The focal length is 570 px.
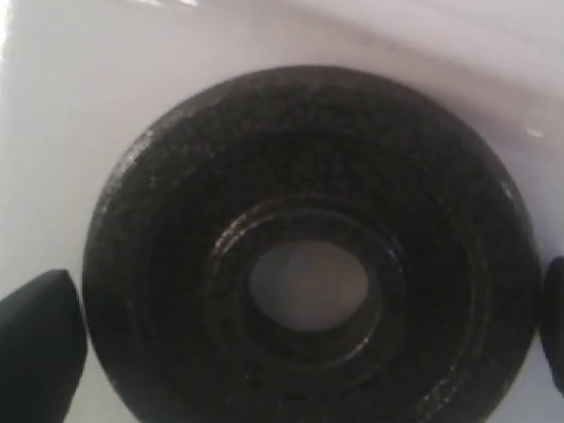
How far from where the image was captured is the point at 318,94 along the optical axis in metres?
0.097

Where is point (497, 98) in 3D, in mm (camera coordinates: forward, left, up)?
(107, -41, 21)

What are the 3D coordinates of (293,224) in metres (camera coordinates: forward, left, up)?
(0.103, -0.002, -0.002)

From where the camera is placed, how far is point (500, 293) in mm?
104

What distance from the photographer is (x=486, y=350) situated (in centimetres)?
10.7

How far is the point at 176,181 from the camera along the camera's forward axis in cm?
10.1

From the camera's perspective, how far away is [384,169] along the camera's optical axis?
3.93 inches

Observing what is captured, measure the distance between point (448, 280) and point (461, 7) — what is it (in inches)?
1.97

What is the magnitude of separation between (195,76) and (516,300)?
0.239ft

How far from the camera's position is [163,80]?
0.110m

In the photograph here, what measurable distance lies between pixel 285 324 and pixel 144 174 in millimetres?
43

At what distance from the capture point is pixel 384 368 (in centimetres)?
10.9

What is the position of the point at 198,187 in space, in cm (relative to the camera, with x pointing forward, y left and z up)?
(10.2, 1.5, 0.4)

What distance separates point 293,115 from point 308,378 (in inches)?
1.95

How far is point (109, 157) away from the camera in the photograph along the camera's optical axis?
0.376 ft

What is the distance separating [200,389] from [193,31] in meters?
0.068

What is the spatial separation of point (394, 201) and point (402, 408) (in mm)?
40

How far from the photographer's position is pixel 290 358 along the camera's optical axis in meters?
0.111
